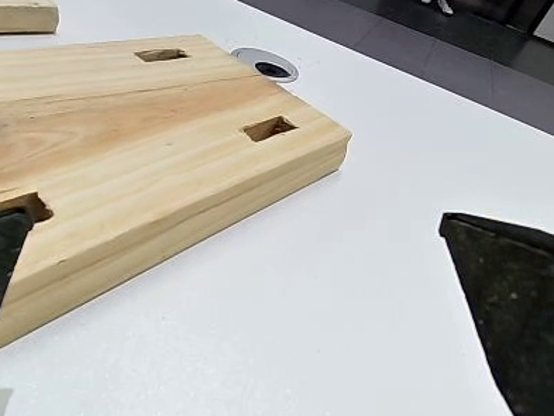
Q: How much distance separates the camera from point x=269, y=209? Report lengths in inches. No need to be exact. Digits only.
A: 8
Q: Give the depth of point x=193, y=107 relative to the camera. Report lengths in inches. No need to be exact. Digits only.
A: 9
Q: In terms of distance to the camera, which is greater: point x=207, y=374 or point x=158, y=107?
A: point x=158, y=107
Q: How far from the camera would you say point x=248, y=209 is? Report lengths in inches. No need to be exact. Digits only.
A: 8
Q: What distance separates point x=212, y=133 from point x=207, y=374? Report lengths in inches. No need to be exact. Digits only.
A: 4
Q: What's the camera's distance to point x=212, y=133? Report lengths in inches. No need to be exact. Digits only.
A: 8
